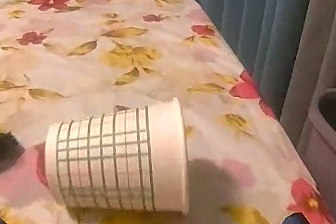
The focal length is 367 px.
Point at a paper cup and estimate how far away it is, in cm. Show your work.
Pixel: (119, 156)
Endpoints: (43, 163), (187, 157)
Size in pixels = √((187 - 43)² + (163 - 157)²) = 144 px
Real size ≈ 7.9 cm
Depth = focal length × real size / size in pixels = 367 × 7.9 / 144 = 20.1 cm
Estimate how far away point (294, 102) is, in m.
0.550
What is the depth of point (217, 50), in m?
0.413
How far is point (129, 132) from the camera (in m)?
0.198
